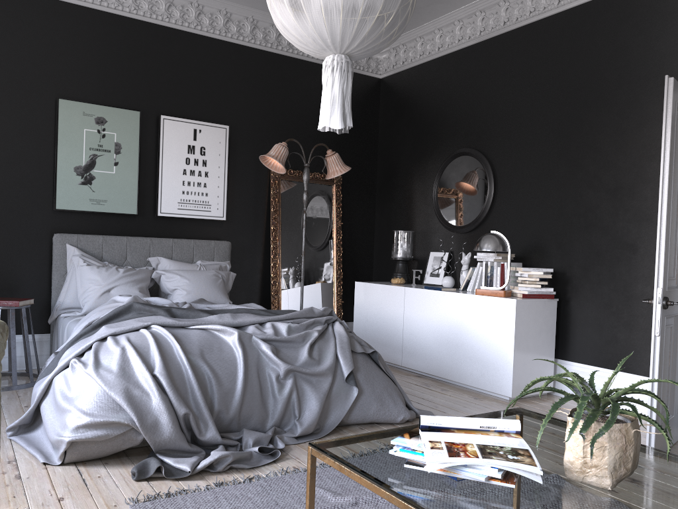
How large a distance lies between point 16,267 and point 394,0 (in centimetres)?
444

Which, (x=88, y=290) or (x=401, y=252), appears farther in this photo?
(x=401, y=252)

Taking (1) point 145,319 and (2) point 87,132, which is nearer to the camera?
(1) point 145,319

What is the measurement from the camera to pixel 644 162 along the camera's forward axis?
4.74m

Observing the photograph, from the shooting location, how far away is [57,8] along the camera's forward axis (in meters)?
5.60

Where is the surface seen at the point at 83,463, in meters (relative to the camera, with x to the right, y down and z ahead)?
(-1.42, 1.09, 3.25)

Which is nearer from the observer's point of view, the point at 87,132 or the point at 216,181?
the point at 87,132

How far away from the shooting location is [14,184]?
547 centimetres

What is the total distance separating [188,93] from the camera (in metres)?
6.33

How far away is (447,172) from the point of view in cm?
659

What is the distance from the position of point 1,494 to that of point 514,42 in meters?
5.64

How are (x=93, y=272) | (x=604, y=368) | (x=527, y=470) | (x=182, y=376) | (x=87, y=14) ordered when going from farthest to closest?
(x=87, y=14) → (x=93, y=272) → (x=604, y=368) → (x=182, y=376) → (x=527, y=470)

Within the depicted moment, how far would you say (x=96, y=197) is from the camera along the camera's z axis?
582cm

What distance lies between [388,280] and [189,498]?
4.94 m

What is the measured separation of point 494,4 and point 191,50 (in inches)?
127

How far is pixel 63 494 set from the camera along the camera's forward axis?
2.85 m

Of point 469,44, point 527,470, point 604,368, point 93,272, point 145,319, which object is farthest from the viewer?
point 469,44

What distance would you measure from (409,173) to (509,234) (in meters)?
1.77

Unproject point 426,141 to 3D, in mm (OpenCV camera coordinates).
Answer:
(1037, -1474, 6942)

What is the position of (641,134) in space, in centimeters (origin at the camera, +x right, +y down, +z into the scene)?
(245, -107, 477)

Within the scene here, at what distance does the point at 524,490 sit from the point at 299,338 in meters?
2.56

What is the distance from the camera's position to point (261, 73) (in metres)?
6.79

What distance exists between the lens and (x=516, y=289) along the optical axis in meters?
5.26
